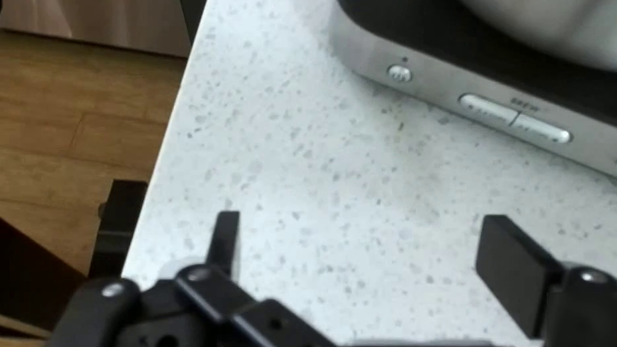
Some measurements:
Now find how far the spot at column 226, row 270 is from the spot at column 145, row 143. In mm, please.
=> Roughly 1134 mm in a straight line.
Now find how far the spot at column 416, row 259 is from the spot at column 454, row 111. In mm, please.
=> Roughly 62 mm in a straight line.
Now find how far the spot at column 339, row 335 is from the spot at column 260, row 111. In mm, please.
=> Roughly 98 mm in a straight line.
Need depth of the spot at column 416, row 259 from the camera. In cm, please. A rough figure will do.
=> Its depth is about 19 cm.
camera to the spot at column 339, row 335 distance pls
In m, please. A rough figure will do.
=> Roughly 0.17 m.
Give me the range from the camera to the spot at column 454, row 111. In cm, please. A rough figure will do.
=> About 20 cm.
